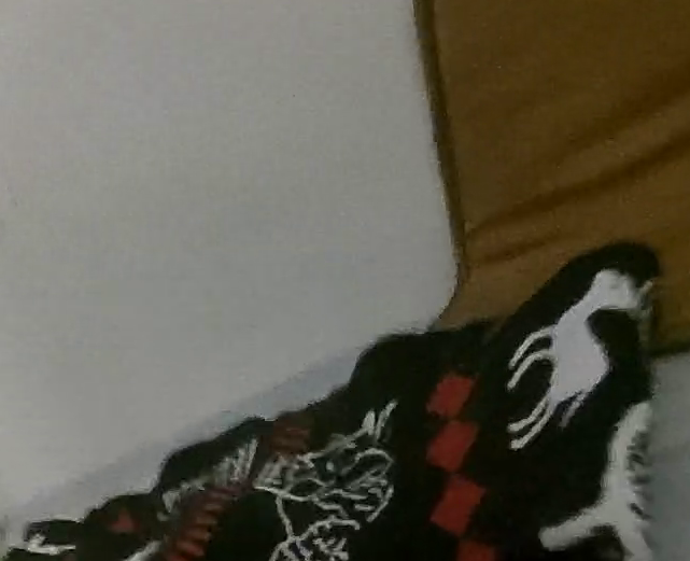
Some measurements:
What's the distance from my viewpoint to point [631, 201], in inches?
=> 15.6
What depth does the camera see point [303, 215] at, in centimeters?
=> 50.3
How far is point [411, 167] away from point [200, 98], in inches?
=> 5.8
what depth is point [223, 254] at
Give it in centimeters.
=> 53.1
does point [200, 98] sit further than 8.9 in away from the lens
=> Yes
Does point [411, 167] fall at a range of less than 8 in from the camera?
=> No
